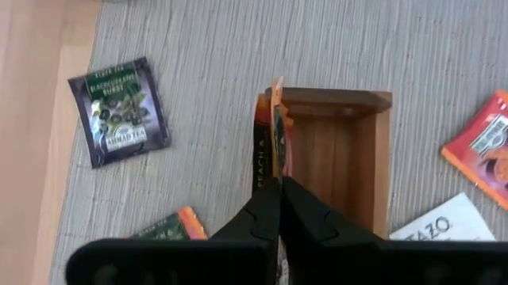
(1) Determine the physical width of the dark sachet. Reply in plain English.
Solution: The width of the dark sachet is 6.4 cm.
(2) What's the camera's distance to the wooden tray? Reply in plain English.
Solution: From the lens, the wooden tray is about 19.4 cm away.
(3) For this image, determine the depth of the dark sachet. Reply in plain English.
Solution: The scene depth at the dark sachet is 20.4 cm.
